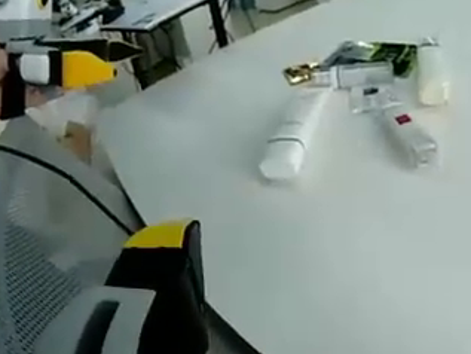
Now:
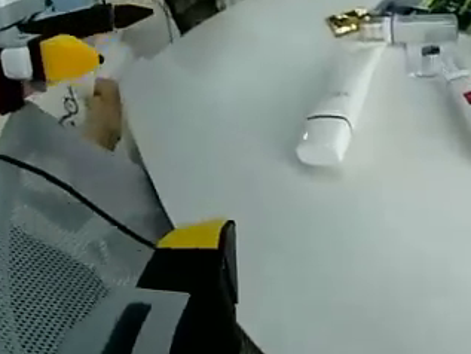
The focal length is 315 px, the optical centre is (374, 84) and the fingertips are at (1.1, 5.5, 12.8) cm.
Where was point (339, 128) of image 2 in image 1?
[295, 148]
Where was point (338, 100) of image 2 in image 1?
[293, 127]
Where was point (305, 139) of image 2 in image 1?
[266, 157]
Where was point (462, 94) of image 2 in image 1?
[394, 118]
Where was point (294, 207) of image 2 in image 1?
[258, 211]
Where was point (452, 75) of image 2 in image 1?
[387, 105]
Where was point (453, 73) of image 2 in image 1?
[388, 104]
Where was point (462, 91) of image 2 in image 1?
[394, 116]
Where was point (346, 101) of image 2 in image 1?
[300, 128]
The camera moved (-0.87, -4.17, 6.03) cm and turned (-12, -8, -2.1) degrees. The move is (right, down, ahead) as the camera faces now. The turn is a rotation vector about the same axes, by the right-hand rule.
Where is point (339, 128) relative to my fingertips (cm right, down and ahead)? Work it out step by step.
Same point in image 1: (295, 148)
Lens distortion: small
Corrected for the turn = (295, 148) rotated by (12, 8, 2.1) degrees = (341, 78)
Disparity in y = 78 − 128 = -50 px
Pixels from centre = 78 − 84 = -6 px
Depth = (focal length × move down − pixels from centre × move ahead) ÷ disparity = (315 × (-4.17) − (-6) × 6.03) ÷ (-50) = (-1313.55 − (-36.18)) ÷ (-50) = -1277.37 ÷ (-50) = 25.5 cm
Right of the camera = (x − centre x) × depth ÷ focal length = (339 − 374) × 25.5 ÷ 315 = -2.8 cm
Down from the camera = (y − centre y) × depth ÷ focal length = (128 − 84) × 25.5 ÷ 315 = 3.6 cm
From the fingertips = (right, down, depth) − fingertips = (-2.8, 3.6, 25.5) − (1.1, 5.5, 12.8) = (-3.9, -1.9, 12.7) cm
Is that point where the fingertips would close? no
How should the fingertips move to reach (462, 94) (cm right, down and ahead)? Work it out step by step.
Same point in image 1: (394, 118)
Lens distortion: small
Corrected for the turn = (394, 118) rotated by (12, 8, 2.1) degrees = (439, 53)
Disparity in y = 53 − 94 = -41 px
Pixels from centre = 53 − 84 = -31 px
Depth = (focal length × move down − pixels from centre × move ahead) ÷ disparity = (315 × (-4.17) − (-31) × 6.03) ÷ (-41) = (-1313.55 − (-186.93)) ÷ (-41) = -1126.62 ÷ (-41) = 27.5 cm
Right of the camera ≈ 8.0 cm
Down from the camera ≈ 0.9 cm
From the fingertips = (right, down, depth) − fingertips = (8.0, 0.9, 27.5) − (1.1, 5.5, 12.8) = (6.9, -4.6, 14.7) cm
Is that point where the fingertips would close? no
